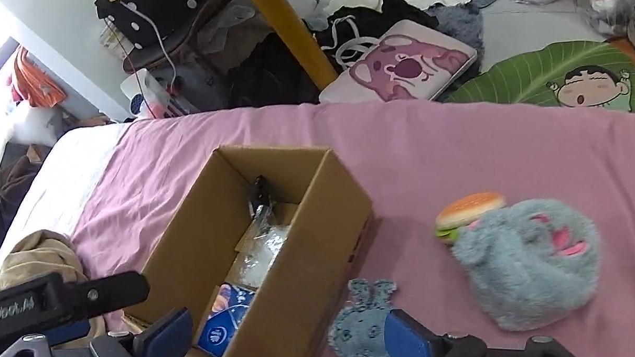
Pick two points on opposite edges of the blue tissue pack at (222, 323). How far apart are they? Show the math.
True size: about 7.0 cm
Edge pixels: (209, 353), (239, 286)
Size in pixels = sqrt((239 - 209)^2 + (353 - 286)^2) = 73 px
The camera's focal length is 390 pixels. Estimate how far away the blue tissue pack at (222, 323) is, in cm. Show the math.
Distance from the camera = focal length * true size / size in pixels = 390 * 7.0 / 73 = 37.4 cm
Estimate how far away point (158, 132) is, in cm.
67.6
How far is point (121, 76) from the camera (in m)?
1.394
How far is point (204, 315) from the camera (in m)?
0.406
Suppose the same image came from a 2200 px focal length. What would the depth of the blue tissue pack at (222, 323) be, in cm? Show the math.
Distance from the camera = focal length * true size / size in pixels = 2200 * 7.0 / 73 = 211.0 cm
